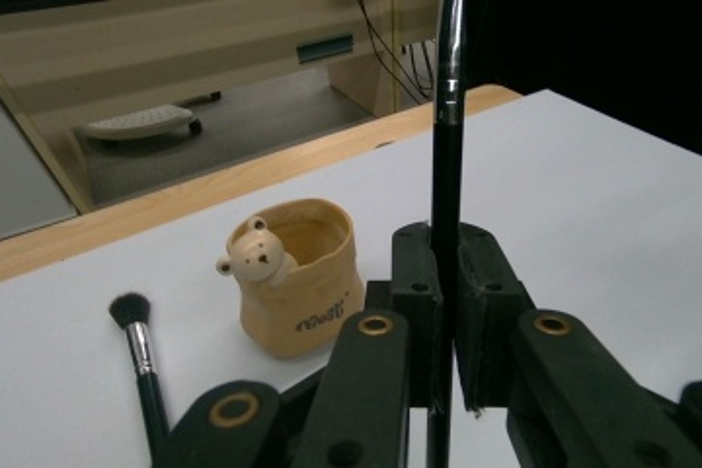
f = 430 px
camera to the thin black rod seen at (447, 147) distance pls approx. 9.0 cm
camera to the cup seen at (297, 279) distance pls approx. 23.9 cm
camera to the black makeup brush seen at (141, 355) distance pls approx. 27.4 cm
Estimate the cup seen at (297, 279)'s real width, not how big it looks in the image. approx. 7.7 cm
